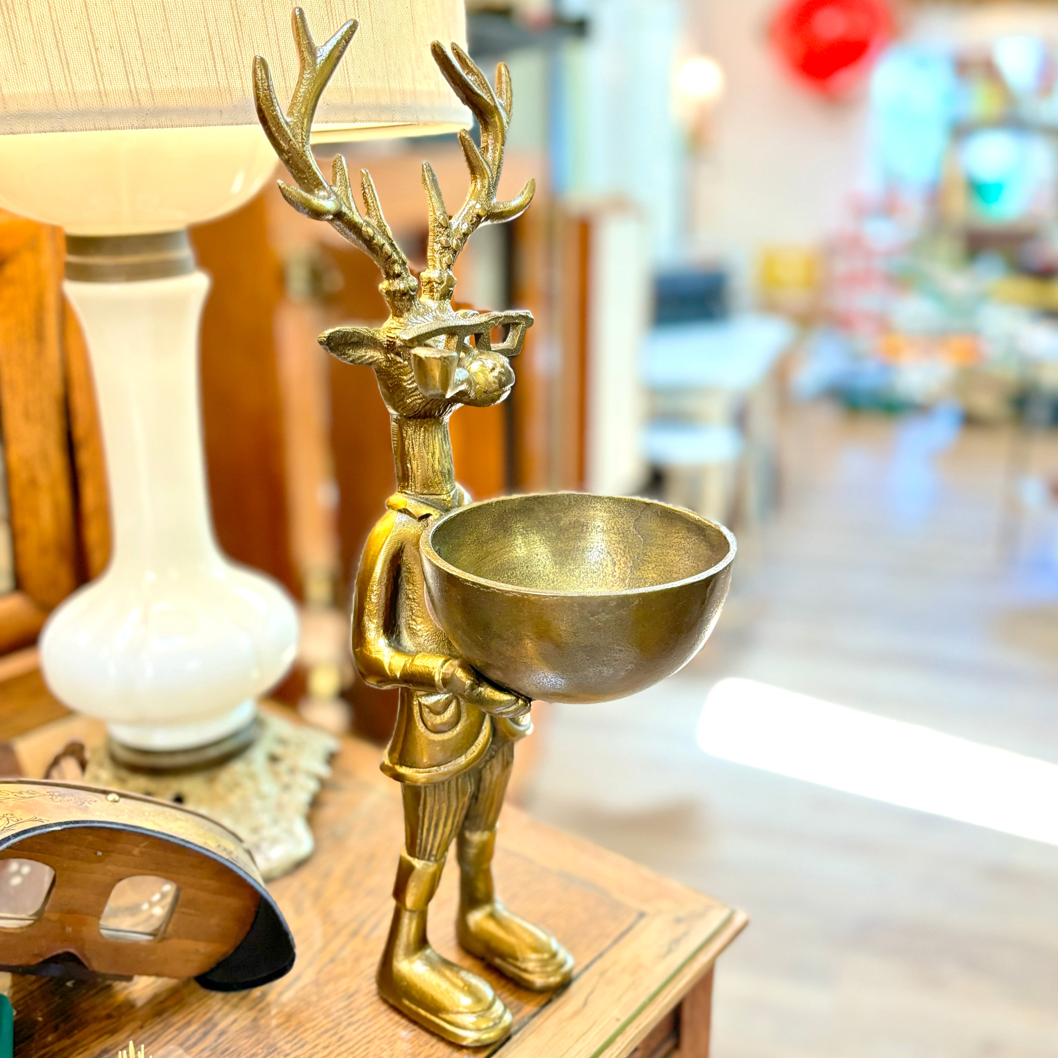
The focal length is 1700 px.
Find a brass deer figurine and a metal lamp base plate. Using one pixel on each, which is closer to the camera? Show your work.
Brass deer figurine: at (387, 579), depth ≈ 95.3 cm
Metal lamp base plate: at (243, 788), depth ≈ 119.8 cm
Compare the depths: 95.3 < 119.8
Closer: brass deer figurine
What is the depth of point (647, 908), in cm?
111.0
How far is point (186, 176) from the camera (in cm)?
106.0
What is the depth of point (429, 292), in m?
0.936
